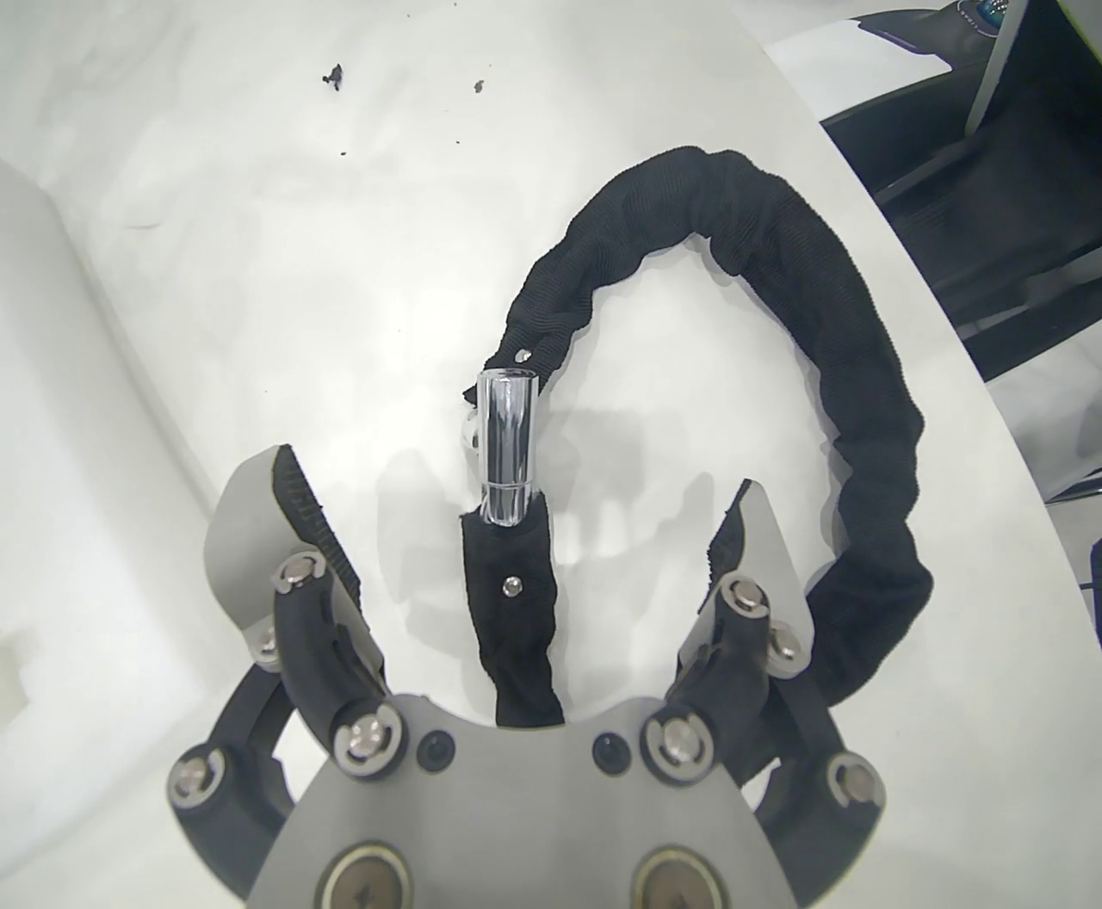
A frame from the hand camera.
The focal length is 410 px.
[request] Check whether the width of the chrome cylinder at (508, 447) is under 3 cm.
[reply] yes
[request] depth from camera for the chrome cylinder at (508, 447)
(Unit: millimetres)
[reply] 126 mm
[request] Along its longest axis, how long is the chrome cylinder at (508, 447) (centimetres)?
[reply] 5.0 cm
